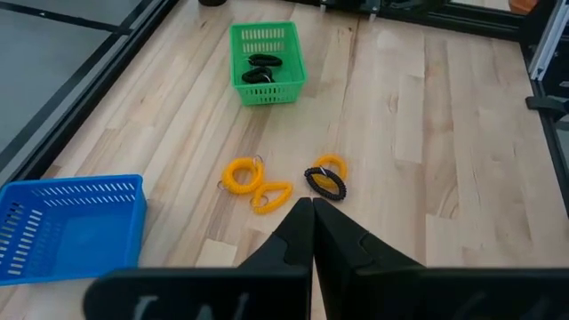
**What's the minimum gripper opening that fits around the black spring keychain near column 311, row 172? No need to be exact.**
3 centimetres

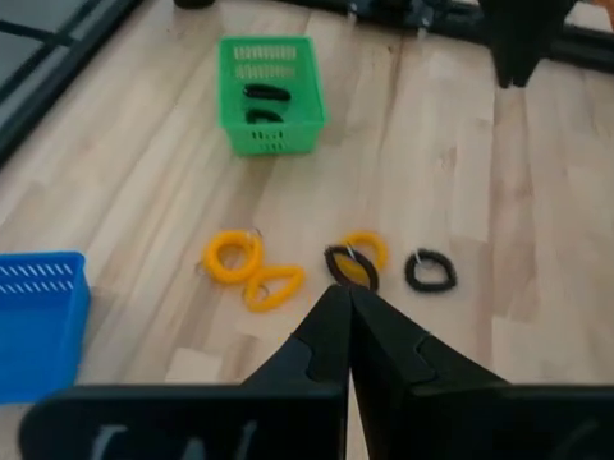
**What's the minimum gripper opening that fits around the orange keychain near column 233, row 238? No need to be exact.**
6 centimetres

